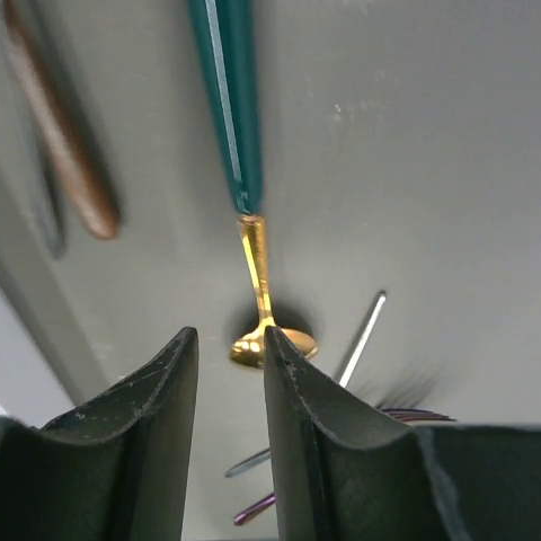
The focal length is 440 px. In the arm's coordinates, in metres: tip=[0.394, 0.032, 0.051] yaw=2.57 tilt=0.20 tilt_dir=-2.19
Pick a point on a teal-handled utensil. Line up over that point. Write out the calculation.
Teal-handled utensil: pixel (222, 21)
Spot straight below the gripper: (230, 271)
Error right in the image ~ -0.002 m
Error up in the image ~ 0.090 m
Image right, in the arm's axes = (cos(yaw), sin(yaw)) = (cos(2.57), sin(2.57)) = (-0.841, 0.541)
Image up, in the arm's axes = (-sin(yaw), cos(yaw)) = (-0.541, -0.841)
Move = error right * image right + error up * image up = -0.002 * (-0.841, 0.541) + 0.090 * (-0.541, -0.841) = (-0.047, -0.077) m
Goal = tip + move = (0.394, 0.032) + (-0.047, -0.077) = (0.347, -0.045) m
Distance to move = sqrt((-0.047)**2 + (-0.077)**2) = 0.090 m
Lined up already (within 0.02 m)? 0.090 >= 0.02, so no
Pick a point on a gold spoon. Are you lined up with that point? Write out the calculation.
Gold spoon: pixel (247, 349)
Spot straight below the gripper: (230, 271)
Error right in the image ~ 0.008 m
Error up in the image ~ -0.042 m
Image right, in the arm's axes = (cos(yaw), sin(yaw)) = (cos(2.57), sin(2.57)) = (-0.841, 0.541)
Image up, in the arm's axes = (-sin(yaw), cos(yaw)) = (-0.541, -0.841)
Move = error right * image right + error up * image up = 0.008 * (-0.841, 0.541) + (-0.042) * (-0.541, -0.841) = (0.016, 0.040) m
Goal = tip + move = (0.394, 0.032) + (0.016, 0.040) = (0.410, 0.072) m
Distance to move = sqrt(0.016**2 + 0.040**2) = 0.043 m
Lined up (within 0.02 m)? 0.043 >= 0.02, so no
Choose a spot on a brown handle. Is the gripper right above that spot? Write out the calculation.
Brown handle: pixel (69, 158)
Spot straight below the gripper: (230, 271)
Error right in the image ~ -0.049 m
Error up in the image ~ 0.053 m
Image right, in the arm's axes = (cos(yaw), sin(yaw)) = (cos(2.57), sin(2.57)) = (-0.841, 0.541)
Image up, in the arm's axes = (-sin(yaw), cos(yaw)) = (-0.541, -0.841)
Move = error right * image right + error up * image up = -0.049 * (-0.841, 0.541) + 0.053 * (-0.541, -0.841) = (0.013, -0.071) m
Goal = tip + move = (0.394, 0.032) + (0.013, -0.071) = (0.407, -0.039) m
Distance to move = sqrt(0.013**2 + (-0.071)**2) = 0.072 m
Lined up (within 0.02 m)? 0.072 >= 0.02, so no
